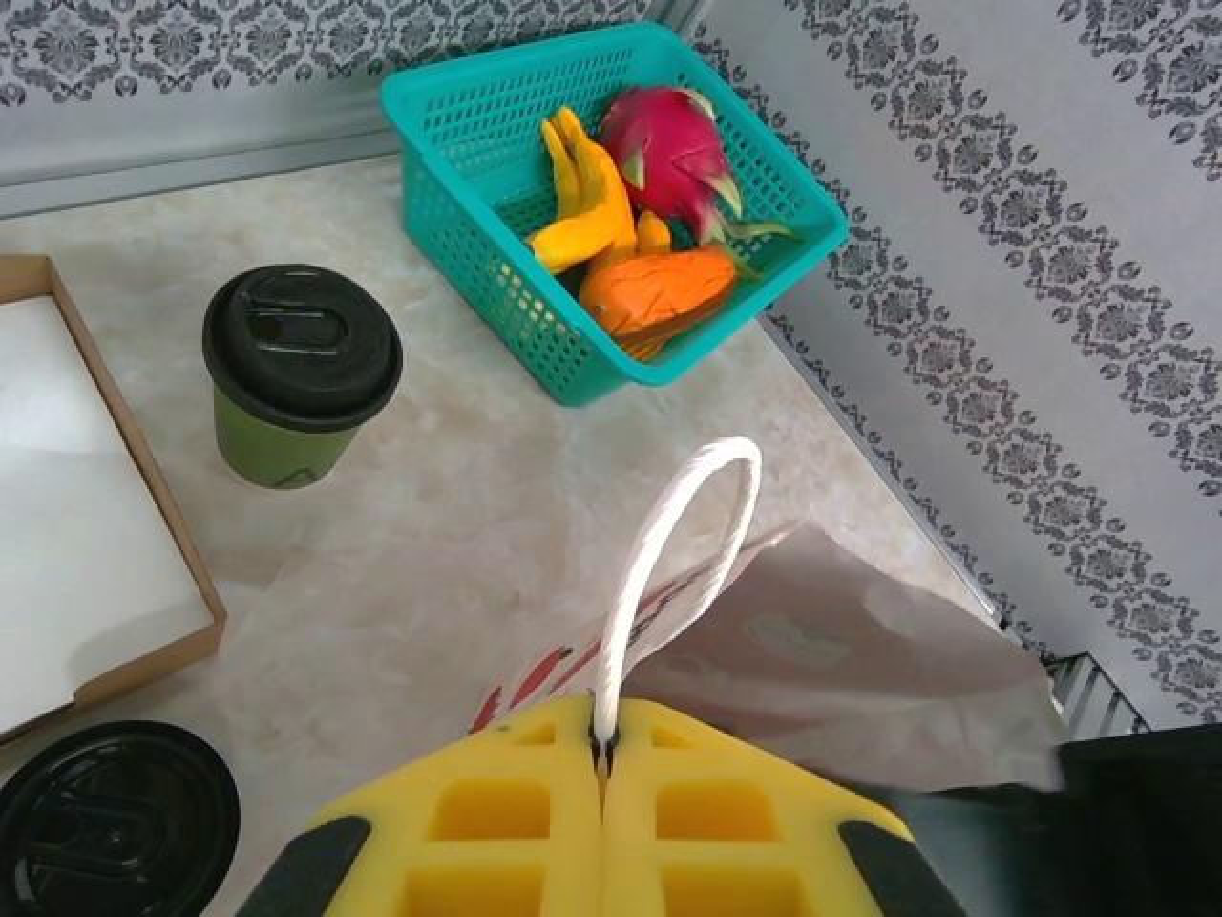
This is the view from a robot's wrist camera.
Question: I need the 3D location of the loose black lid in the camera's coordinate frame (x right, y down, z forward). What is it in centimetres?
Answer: [-19.9, 14.8, 30.5]

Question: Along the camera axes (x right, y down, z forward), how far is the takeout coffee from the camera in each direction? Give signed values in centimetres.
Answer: [-13.1, -4.0, 32.7]

